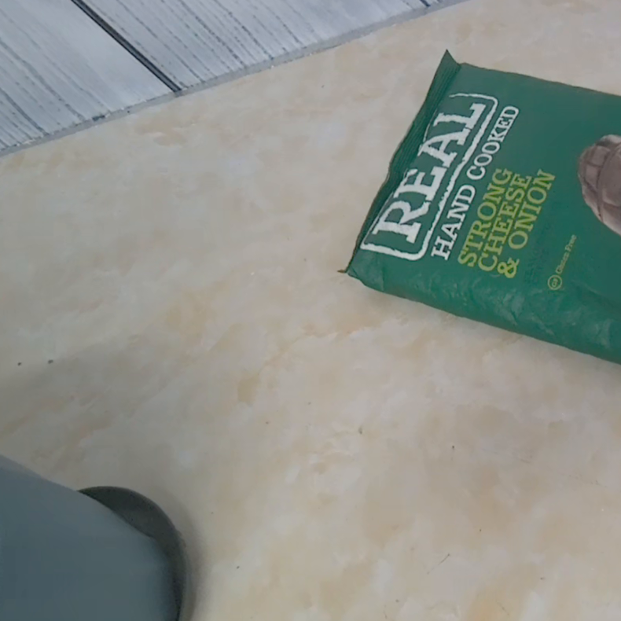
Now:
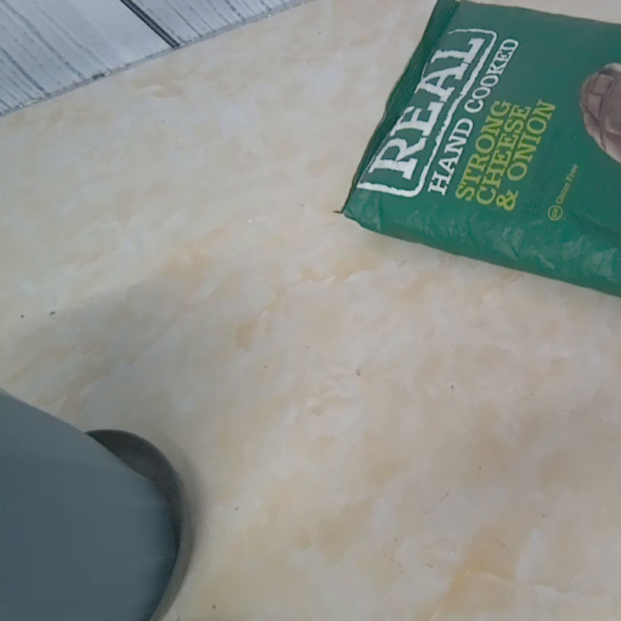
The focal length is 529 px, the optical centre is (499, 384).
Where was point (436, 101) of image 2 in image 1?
[439, 165]
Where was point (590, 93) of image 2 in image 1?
[588, 164]
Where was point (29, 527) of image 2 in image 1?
[42, 608]
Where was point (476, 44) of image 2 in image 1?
[478, 110]
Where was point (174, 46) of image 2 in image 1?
[177, 92]
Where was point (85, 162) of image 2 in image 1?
[85, 207]
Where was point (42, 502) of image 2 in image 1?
[54, 581]
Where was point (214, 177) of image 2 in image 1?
[217, 227]
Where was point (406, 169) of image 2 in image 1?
[409, 232]
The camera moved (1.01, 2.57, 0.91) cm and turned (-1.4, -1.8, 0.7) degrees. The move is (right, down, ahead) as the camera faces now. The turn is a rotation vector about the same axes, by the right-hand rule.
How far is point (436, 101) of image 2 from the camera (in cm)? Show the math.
Match in image 1: (439, 165)
Lens distortion: small, but non-square pixels can throw off triangulation
Estimated depth ≈ 34.1 cm
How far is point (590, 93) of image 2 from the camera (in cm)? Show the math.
Match in image 1: (588, 164)
Lens distortion: small, but non-square pixels can throw off triangulation
Estimated depth ≈ 33.2 cm
